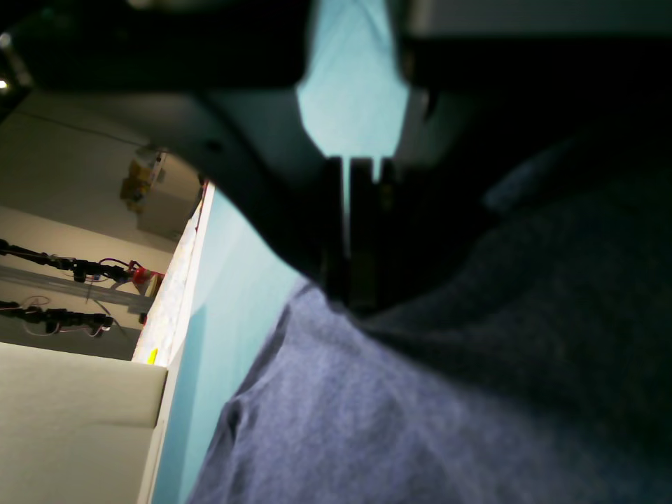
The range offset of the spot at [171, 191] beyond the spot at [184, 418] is three hundred sixty-four centimetres.
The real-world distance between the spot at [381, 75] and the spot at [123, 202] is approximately four hundred fifty-eight centimetres.
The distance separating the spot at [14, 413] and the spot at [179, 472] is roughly twenty-eight centimetres.
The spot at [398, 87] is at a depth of twenty-one centimetres.
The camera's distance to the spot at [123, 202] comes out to four hundred eighteen centimetres.
